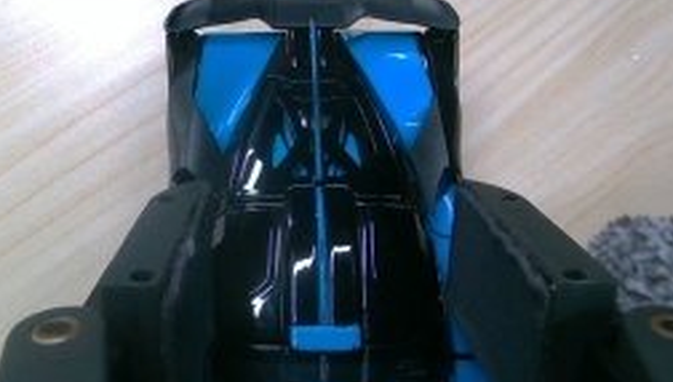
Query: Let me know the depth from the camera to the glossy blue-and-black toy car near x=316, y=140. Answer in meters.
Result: That's 0.105m.
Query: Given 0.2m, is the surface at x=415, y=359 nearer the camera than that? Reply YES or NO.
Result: YES.
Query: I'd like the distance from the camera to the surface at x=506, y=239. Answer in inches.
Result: About 3.2in from the camera.
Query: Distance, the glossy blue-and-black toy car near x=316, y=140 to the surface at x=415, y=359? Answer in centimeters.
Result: About 4.1cm apart.
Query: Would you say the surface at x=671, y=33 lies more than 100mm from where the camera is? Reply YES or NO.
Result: YES.
